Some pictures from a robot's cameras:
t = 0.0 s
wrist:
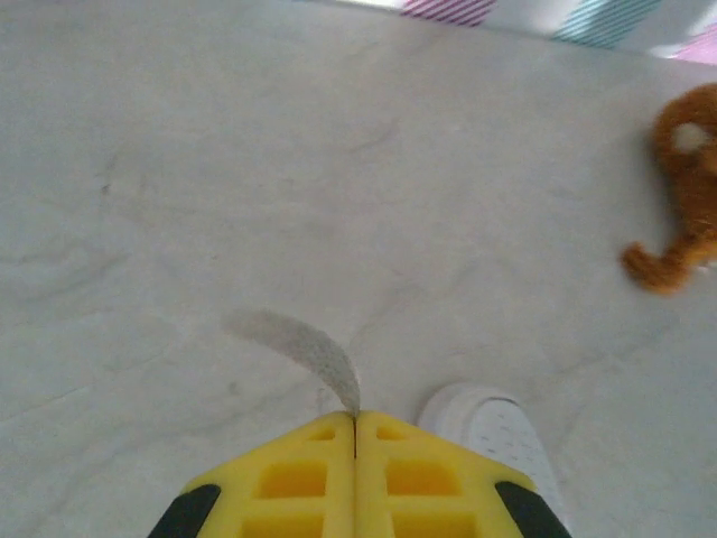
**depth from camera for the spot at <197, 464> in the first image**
0.26 m

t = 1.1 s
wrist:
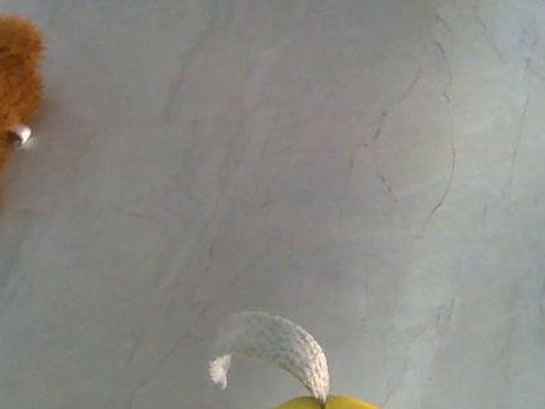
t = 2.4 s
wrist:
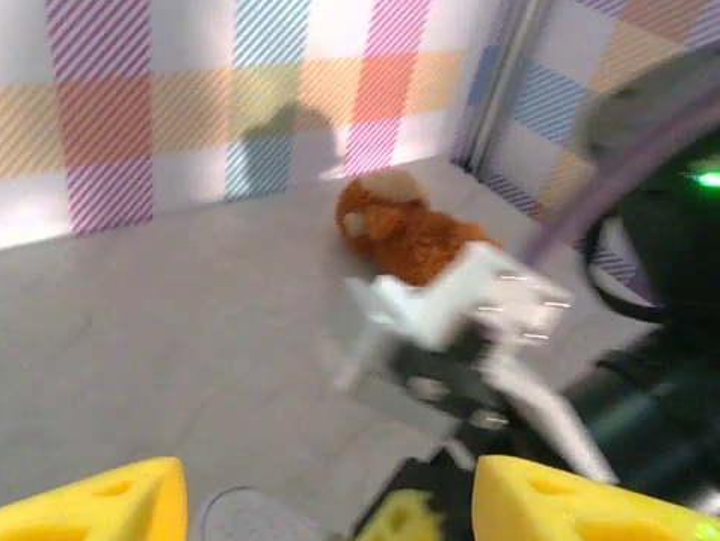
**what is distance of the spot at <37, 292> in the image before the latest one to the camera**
0.35 m

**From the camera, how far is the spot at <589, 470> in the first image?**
0.33 m

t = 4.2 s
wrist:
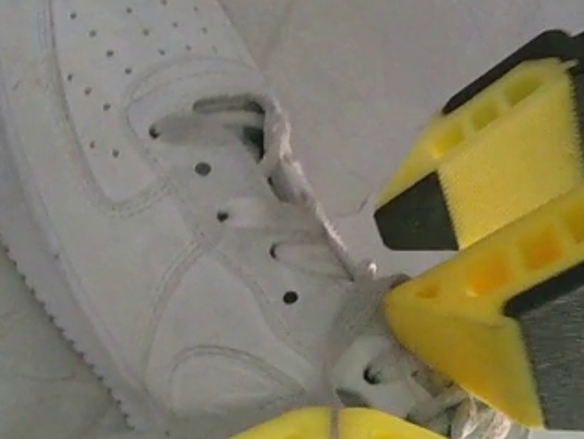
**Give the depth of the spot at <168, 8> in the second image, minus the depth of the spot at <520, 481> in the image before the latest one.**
0.43 m

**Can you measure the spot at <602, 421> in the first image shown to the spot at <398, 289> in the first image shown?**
0.20 m

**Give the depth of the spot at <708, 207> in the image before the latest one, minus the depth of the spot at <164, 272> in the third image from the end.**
-0.18 m

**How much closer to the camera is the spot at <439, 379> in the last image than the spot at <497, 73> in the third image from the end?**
0.22 m

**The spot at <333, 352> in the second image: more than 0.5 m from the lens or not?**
no

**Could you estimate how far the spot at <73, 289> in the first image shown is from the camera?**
0.27 m

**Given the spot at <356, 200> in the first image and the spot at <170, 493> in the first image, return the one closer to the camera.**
the spot at <170, 493> in the first image

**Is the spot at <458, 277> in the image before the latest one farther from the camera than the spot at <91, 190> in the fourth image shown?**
no

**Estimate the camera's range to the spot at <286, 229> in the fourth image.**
0.18 m

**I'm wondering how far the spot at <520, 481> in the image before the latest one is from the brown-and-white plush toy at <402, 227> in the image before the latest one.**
0.52 m

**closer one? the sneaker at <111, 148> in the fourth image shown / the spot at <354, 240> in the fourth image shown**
the sneaker at <111, 148> in the fourth image shown

